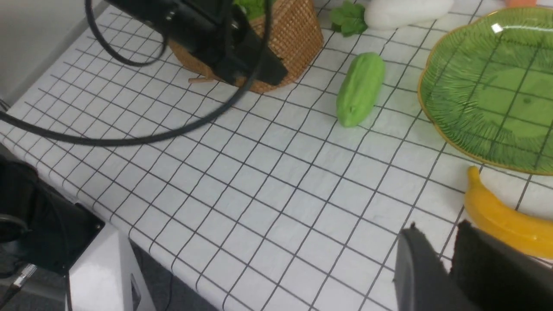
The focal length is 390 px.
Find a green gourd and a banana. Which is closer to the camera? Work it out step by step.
Green gourd: at (360, 89), depth ≈ 51.7 cm
Banana: at (521, 230), depth ≈ 37.8 cm
Depths: 37.8 < 51.7
Closer: banana
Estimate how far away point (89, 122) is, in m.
0.723
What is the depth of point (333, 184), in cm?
50.3
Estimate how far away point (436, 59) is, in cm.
52.1
